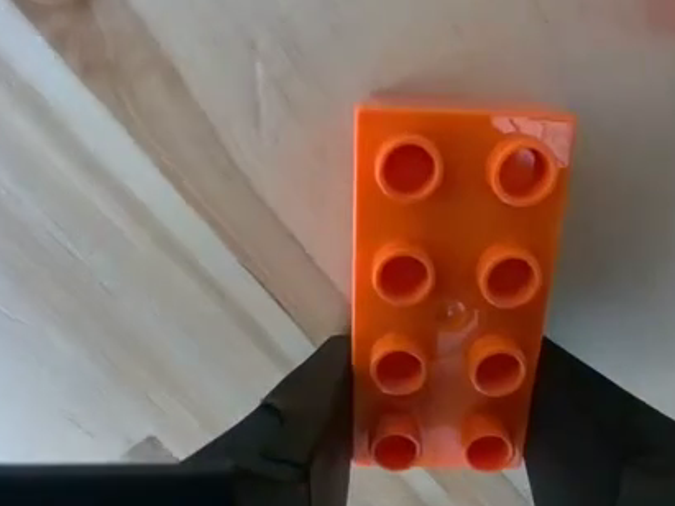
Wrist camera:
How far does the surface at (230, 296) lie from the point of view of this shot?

10.6 cm

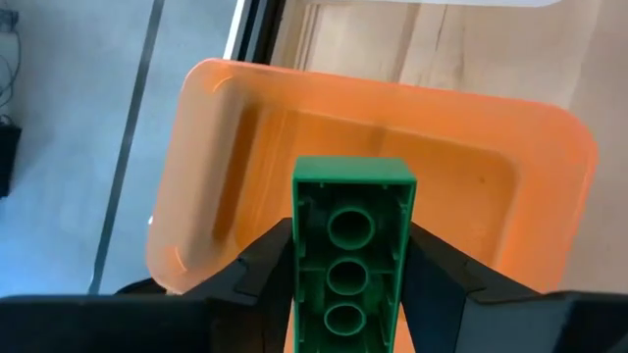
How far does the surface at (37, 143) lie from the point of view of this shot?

182.3 cm

